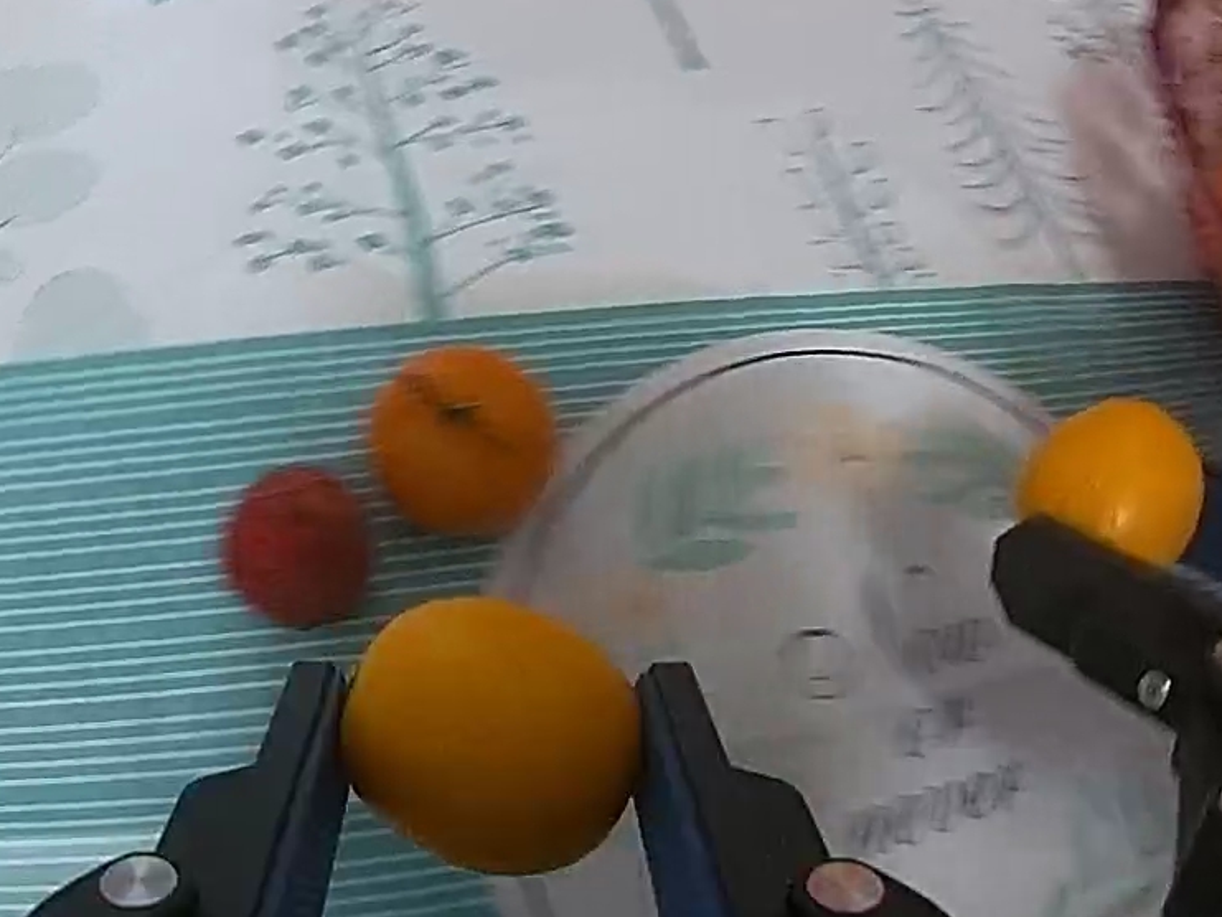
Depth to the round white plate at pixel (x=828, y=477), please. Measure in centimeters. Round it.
Close to 24 cm.
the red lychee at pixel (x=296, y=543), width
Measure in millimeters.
Just about 30 mm.
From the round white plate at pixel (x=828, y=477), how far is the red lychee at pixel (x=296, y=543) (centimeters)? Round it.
Around 13 cm.
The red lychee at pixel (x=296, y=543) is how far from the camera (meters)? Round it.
Depth: 0.19 m.
